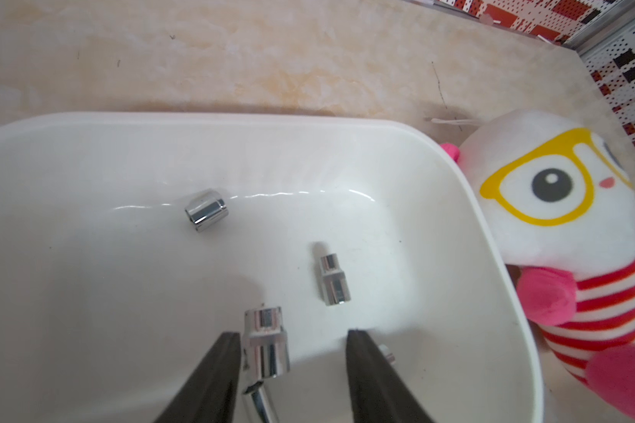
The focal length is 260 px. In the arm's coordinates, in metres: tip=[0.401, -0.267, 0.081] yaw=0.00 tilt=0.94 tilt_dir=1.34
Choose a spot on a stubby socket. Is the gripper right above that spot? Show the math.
Stubby socket: pixel (206, 210)
Where the gripper would land: (258, 337)
Gap right in the picture: about -0.038 m
Gap up in the picture: about 0.064 m
Picture right, in the arm's axes = (cos(yaw), sin(yaw)) = (cos(0.00), sin(0.00)) = (1.000, 0.000)
Picture up, in the arm's axes = (-sin(yaw), cos(yaw)) = (0.000, 1.000)
Move = gap right * picture right + gap up * picture up = -0.038 * (1.000, 0.000) + 0.064 * (0.000, 1.000) = (-0.038, 0.064) m
Goal = tip + move = (0.401, -0.267) + (-0.038, 0.064) = (0.363, -0.203) m
Distance to move = sqrt((-0.038)^2 + 0.064^2) = 0.074 m
Lined up (within 0.02 m)? 0.074 >= 0.02, so no
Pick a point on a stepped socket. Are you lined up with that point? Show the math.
Stepped socket: pixel (334, 280)
Where the gripper would land: (258, 337)
Gap right in the picture: about 0.045 m
Gap up in the picture: about 0.030 m
Picture right, in the arm's axes = (cos(yaw), sin(yaw)) = (cos(0.00), sin(0.00)) = (1.000, 0.000)
Picture up, in the arm's axes = (-sin(yaw), cos(yaw)) = (0.000, 1.000)
Move = gap right * picture right + gap up * picture up = 0.045 * (1.000, 0.000) + 0.030 * (0.000, 1.000) = (0.045, 0.030) m
Goal = tip + move = (0.401, -0.267) + (0.045, 0.030) = (0.446, -0.237) m
Distance to move = sqrt(0.045^2 + 0.030^2) = 0.054 m
Lined up (within 0.02 m)? 0.054 >= 0.02, so no
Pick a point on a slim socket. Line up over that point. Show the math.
Slim socket: pixel (259, 405)
Where the gripper would land: (258, 337)
Gap right in the picture: about 0.002 m
Gap up in the picture: about -0.030 m
Picture right, in the arm's axes = (cos(yaw), sin(yaw)) = (cos(0.00), sin(0.00)) = (1.000, 0.000)
Picture up, in the arm's axes = (-sin(yaw), cos(yaw)) = (0.000, 1.000)
Move = gap right * picture right + gap up * picture up = 0.002 * (1.000, 0.000) + (-0.030) * (0.000, 1.000) = (0.002, -0.030) m
Goal = tip + move = (0.401, -0.267) + (0.002, -0.030) = (0.403, -0.297) m
Distance to move = sqrt(0.002^2 + (-0.030)^2) = 0.030 m
Lined up before the move (within 0.02 m)? 0.030 >= 0.02, so no
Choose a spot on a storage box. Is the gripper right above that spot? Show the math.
Storage box: pixel (119, 150)
Where the gripper would land: (258, 337)
Gap right in the picture: about -0.079 m
Gap up in the picture: about 0.075 m
Picture right, in the arm's axes = (cos(yaw), sin(yaw)) = (cos(0.00), sin(0.00)) = (1.000, 0.000)
Picture up, in the arm's axes = (-sin(yaw), cos(yaw)) = (0.000, 1.000)
Move = gap right * picture right + gap up * picture up = -0.079 * (1.000, 0.000) + 0.075 * (0.000, 1.000) = (-0.079, 0.075) m
Goal = tip + move = (0.401, -0.267) + (-0.079, 0.075) = (0.322, -0.192) m
Distance to move = sqrt((-0.079)^2 + 0.075^2) = 0.109 m
Lined up (within 0.02 m)? 0.109 >= 0.02, so no
